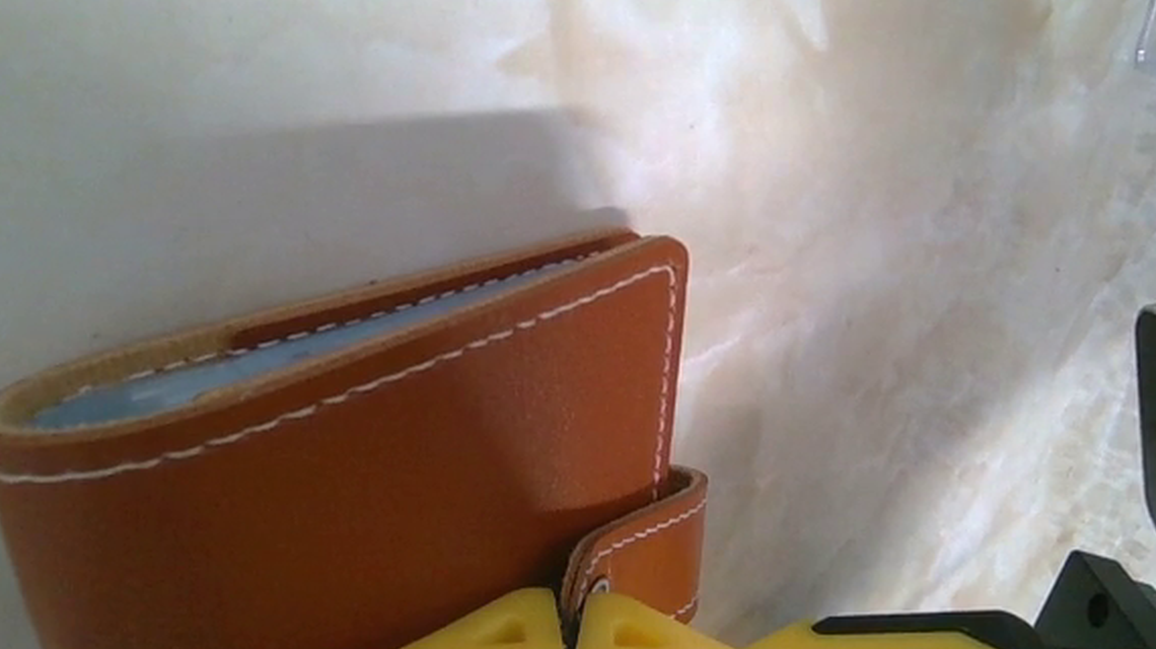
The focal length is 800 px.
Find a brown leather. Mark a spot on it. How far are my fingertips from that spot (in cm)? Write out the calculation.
Where the fingertips would meet: pixel (571, 636), depth ≈ 9.4 cm
Brown leather: pixel (220, 552), depth ≈ 7.0 cm
Forward = object depth - fingertip depth = 7.0 - 9.4 = -2.4 cm
Right of the fingertips ≈ -3.1 cm
Down from the fingertips ≈ -1.6 cm
Distance = sqrt(forward^2 + right^2 + down^2) = sqrt((-2.4)^2 + (-3.1)^2 + (-1.6)^2) = 4.2 cm
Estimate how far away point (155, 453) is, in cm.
6.4
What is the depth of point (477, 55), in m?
0.09
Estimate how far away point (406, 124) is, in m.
0.09
